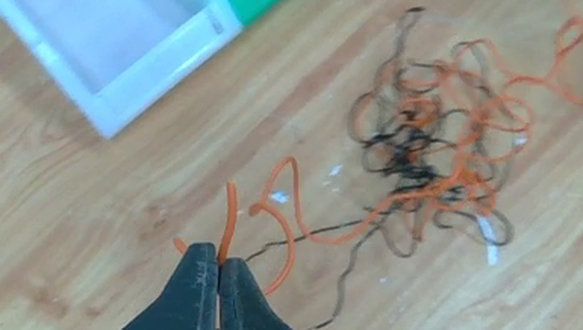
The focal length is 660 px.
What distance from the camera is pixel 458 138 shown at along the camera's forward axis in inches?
18.01

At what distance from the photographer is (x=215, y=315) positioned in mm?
104

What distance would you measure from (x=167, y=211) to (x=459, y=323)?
201mm

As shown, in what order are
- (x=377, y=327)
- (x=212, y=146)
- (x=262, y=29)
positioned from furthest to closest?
(x=262, y=29) → (x=212, y=146) → (x=377, y=327)

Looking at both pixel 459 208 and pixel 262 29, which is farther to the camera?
pixel 262 29

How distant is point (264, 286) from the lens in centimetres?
42.2

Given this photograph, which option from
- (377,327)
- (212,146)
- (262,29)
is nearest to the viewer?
(377,327)

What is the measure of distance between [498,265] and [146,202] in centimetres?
23.4

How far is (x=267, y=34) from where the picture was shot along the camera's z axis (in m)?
0.48

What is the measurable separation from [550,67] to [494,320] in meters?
0.18

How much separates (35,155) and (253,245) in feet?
0.55

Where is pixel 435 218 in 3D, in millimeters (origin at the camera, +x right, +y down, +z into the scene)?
(93, 36, 440)

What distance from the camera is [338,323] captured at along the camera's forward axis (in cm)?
41.6

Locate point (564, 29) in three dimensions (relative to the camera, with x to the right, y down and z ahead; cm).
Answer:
(19.1, -9.5, 48.5)

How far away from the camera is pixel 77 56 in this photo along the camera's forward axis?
1.527ft

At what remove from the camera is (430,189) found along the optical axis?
1.461ft

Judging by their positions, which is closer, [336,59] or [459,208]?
[459,208]

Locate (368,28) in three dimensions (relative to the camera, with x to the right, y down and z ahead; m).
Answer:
(0.054, -0.098, 0.482)

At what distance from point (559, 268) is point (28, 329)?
1.128ft

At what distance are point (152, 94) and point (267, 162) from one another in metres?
0.09

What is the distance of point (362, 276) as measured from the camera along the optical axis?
42.6cm

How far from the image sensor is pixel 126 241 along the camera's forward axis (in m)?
0.43
